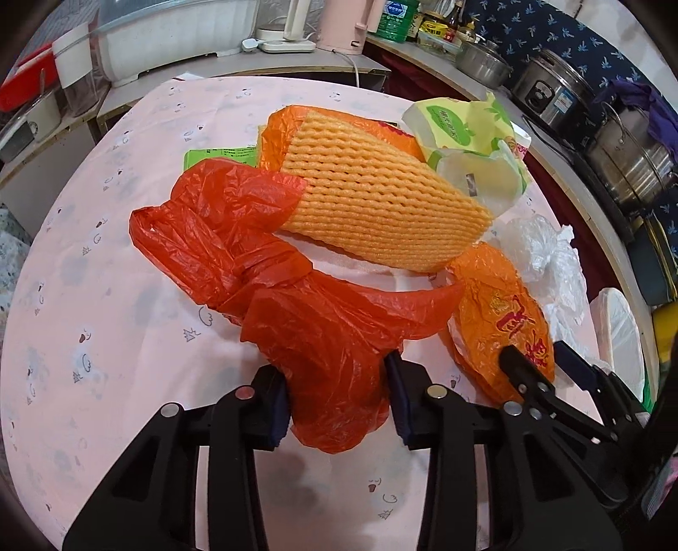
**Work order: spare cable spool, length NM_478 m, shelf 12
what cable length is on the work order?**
NM_478 m

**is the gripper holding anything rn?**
Yes, a crumpled red plastic bag is between its jaws.

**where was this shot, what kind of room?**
It looks like a kitchen, with pots and bottles on the counters around a table.

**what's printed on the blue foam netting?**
The foam netting is yellow-orange, not blue, and no print is visible on it.

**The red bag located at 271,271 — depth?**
10.2 cm

